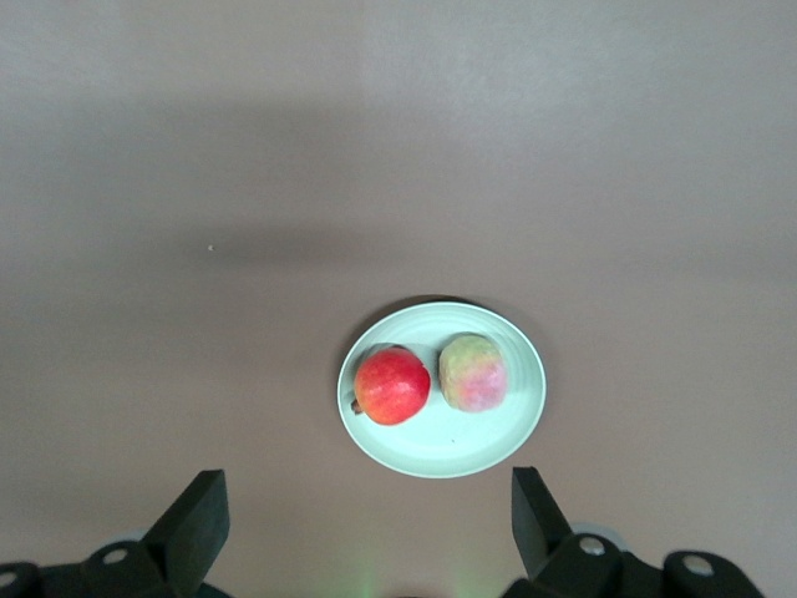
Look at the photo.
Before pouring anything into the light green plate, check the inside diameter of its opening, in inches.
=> approximately 8.3 inches
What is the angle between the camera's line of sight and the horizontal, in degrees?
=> approximately 67°
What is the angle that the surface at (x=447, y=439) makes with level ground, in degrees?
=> approximately 6°
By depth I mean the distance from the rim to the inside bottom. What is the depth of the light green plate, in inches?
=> approximately 0.8 inches
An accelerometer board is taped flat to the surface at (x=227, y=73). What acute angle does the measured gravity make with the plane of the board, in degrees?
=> approximately 90°
